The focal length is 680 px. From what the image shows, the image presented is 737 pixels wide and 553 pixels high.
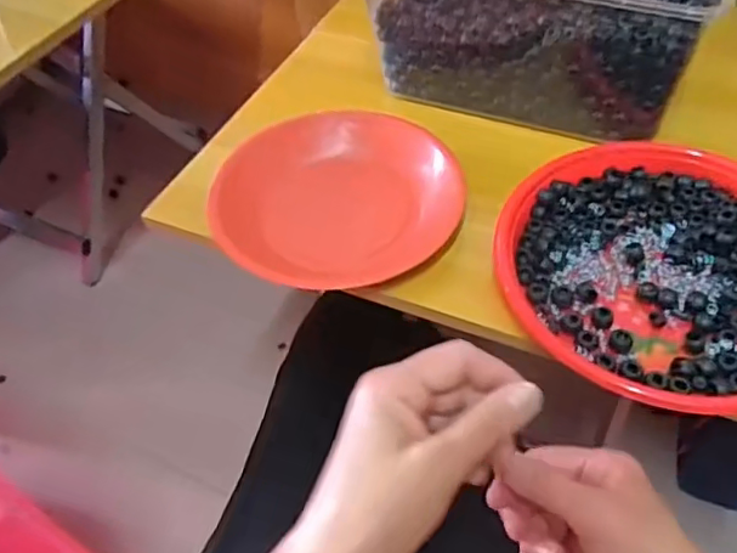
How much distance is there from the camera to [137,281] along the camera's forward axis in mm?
1235

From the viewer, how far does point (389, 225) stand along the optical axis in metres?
0.530

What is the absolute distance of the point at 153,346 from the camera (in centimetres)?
121.1

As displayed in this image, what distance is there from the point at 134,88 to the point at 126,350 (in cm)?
52.4

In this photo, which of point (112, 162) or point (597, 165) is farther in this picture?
point (112, 162)

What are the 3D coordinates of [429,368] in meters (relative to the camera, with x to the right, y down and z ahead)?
(0.028, 0.042, 0.311)

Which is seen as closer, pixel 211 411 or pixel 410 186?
pixel 410 186

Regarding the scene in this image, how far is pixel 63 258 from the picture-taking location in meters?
1.241

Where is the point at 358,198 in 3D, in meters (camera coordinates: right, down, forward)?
(-0.007, -0.061, 0.538)

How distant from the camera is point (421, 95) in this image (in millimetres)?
612

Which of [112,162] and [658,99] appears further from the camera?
[112,162]

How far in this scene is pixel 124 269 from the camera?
1.233 metres

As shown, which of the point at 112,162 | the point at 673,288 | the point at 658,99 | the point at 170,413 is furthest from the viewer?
the point at 112,162

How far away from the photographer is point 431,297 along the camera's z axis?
0.520m

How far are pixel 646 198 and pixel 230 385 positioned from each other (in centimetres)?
86.8

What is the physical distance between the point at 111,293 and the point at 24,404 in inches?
9.26

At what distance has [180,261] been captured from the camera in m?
1.242

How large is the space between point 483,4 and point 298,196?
0.258 meters

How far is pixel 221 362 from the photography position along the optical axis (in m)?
1.223

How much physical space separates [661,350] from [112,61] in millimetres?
1167

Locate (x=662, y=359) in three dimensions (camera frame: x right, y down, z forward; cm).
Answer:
(19.2, 5.4, 43.7)

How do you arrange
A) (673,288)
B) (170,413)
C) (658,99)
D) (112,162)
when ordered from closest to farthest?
(673,288), (658,99), (170,413), (112,162)

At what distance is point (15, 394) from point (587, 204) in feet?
3.060
